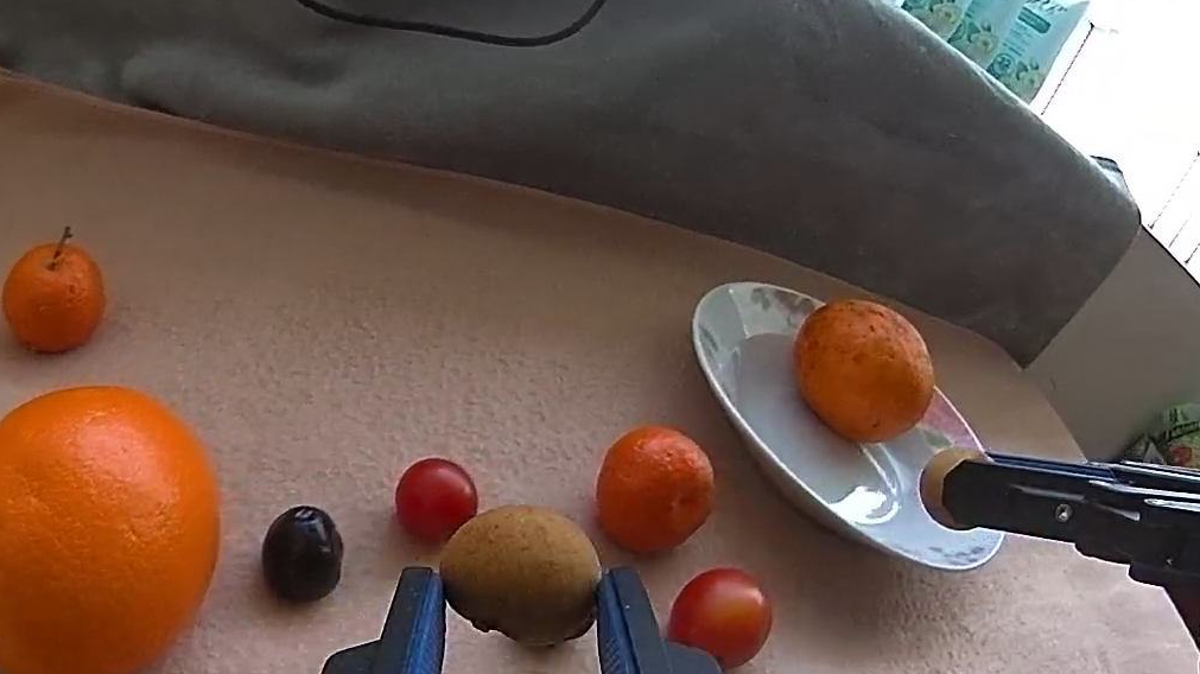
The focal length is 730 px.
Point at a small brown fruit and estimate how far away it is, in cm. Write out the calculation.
Location: (519, 567)
Edges: (440, 561), (595, 586)
Size in pixels = sqrt((595 - 440)^2 + (586 - 561)^2) = 157 px
Physical size ≈ 2.6 cm
Depth = focal length * physical size / size in pixels = 730 * 2.6 / 157 = 12.1 cm
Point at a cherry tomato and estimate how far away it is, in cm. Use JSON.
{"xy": [723, 610], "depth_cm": 20.4}
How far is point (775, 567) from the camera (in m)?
0.26
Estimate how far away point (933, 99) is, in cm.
35.4
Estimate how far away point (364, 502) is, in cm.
21.6
